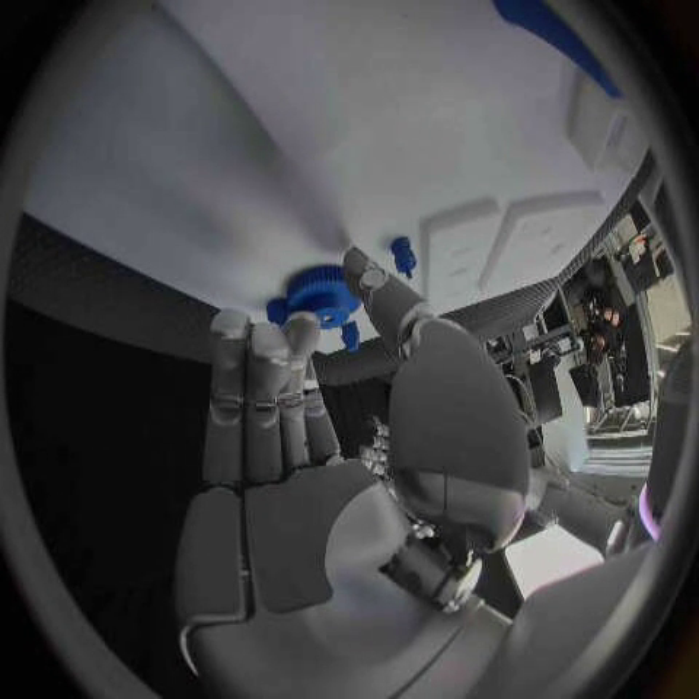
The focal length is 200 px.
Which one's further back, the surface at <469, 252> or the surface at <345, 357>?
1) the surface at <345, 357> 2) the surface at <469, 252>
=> 1) the surface at <345, 357>
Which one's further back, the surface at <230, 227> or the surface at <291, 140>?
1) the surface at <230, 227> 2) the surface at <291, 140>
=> 1) the surface at <230, 227>
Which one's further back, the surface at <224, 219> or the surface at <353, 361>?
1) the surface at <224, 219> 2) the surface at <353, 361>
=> 2) the surface at <353, 361>
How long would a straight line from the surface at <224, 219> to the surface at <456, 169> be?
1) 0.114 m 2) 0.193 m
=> 1) 0.114 m
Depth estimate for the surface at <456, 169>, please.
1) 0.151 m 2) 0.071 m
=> 2) 0.071 m
